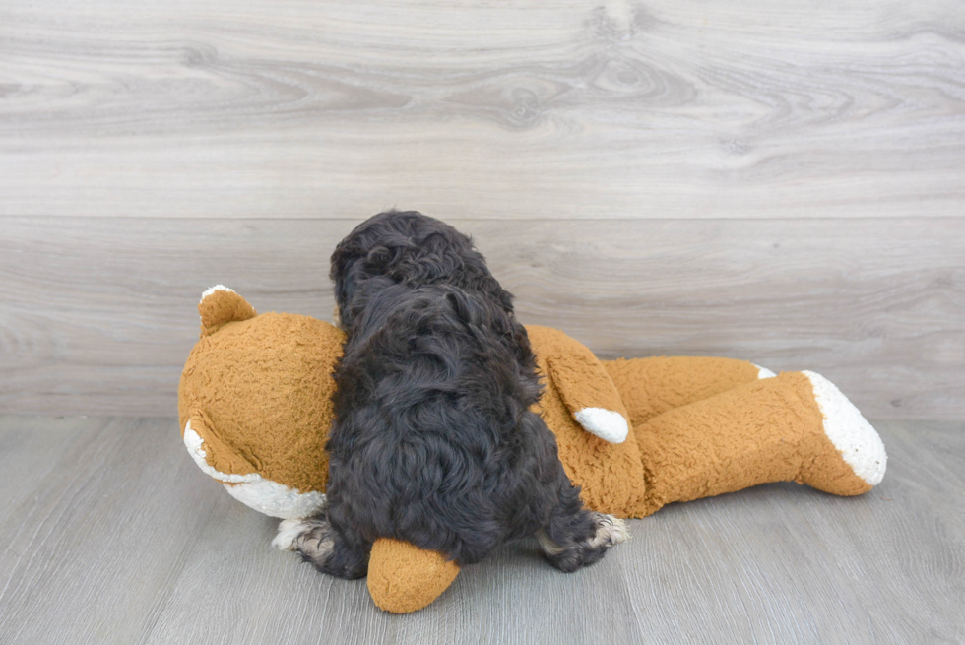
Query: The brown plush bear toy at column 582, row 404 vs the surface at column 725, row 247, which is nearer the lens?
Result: The brown plush bear toy at column 582, row 404.
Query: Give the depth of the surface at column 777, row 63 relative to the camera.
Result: 82.3 centimeters.
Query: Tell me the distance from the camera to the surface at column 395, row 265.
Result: 66.7 centimeters.
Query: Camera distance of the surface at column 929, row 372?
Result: 91.7 centimeters.
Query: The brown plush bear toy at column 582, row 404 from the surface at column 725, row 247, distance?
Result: 27.1 centimeters.
